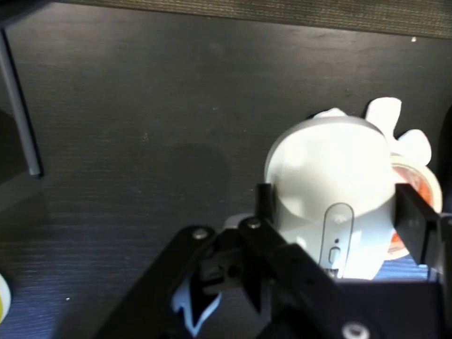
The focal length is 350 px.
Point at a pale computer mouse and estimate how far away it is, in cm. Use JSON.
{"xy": [329, 173], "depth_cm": 14.5}
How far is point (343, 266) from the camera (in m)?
0.16
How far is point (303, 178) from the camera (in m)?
0.15
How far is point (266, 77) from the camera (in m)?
0.34
